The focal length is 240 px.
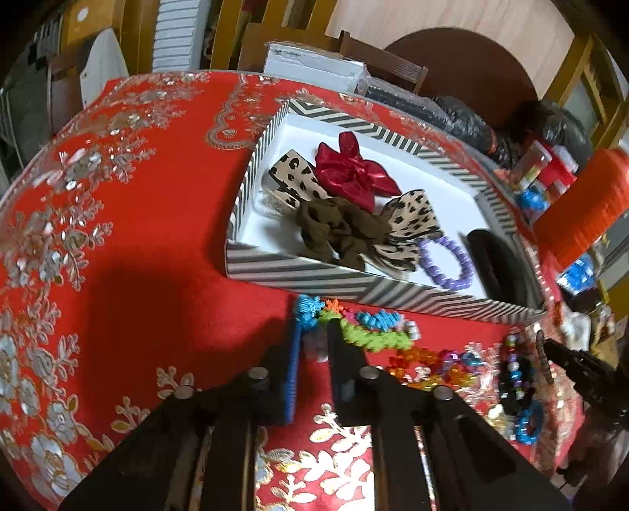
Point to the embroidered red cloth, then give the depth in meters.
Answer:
[137, 235], 0.134 meters

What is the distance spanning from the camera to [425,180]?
11.29 inches

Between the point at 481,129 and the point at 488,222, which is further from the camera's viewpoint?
the point at 481,129

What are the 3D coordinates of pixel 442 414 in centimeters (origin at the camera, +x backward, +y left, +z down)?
(-5.4, -3.7, 4.4)

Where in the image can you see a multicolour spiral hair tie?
[354,326]

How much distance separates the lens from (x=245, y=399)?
2.55 inches

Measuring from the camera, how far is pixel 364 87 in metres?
0.513

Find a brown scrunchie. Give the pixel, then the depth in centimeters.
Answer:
(334,230), 13.9 centimeters

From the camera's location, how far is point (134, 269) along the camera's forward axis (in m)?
0.121

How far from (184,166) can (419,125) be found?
1.743 feet

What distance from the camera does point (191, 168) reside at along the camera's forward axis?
18.3 centimetres

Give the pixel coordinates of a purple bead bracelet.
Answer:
[446,261]

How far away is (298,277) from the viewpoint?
0.420ft

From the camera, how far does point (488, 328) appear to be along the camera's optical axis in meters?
0.182

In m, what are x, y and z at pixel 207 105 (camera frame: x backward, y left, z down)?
(-0.261, 0.151, -0.222)

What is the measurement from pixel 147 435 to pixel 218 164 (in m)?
0.210

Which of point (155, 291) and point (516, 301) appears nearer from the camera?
point (155, 291)

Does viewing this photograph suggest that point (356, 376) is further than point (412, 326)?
No

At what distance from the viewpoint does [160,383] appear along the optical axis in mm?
94

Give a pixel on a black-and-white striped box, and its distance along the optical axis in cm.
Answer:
[314,277], 12.6 cm

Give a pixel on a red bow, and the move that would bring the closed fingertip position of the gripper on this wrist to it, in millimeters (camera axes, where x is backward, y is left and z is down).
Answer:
(351,173), offset (-54, -30, -108)

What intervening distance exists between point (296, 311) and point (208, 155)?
0.564 ft

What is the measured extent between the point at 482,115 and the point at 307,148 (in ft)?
4.426
